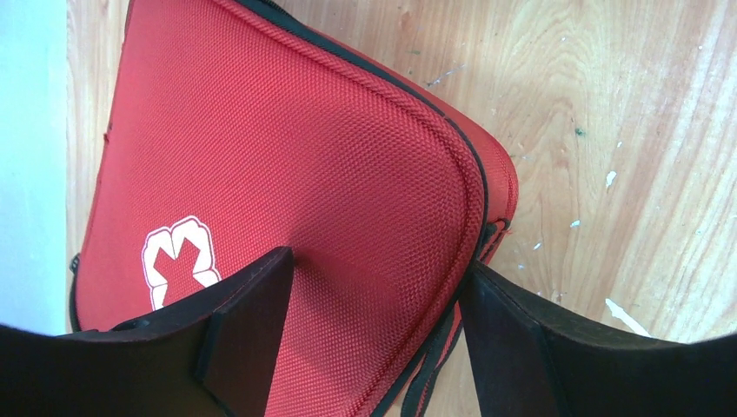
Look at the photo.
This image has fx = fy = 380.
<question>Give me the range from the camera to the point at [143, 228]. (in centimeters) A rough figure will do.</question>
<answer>Roughly 19 cm from the viewpoint.</answer>
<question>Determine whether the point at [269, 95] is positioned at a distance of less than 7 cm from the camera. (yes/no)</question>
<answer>No.</answer>
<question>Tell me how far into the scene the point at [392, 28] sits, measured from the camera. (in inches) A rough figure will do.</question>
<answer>9 in or so.</answer>
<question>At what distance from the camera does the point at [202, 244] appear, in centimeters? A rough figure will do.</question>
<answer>Roughly 17 cm from the viewpoint.</answer>
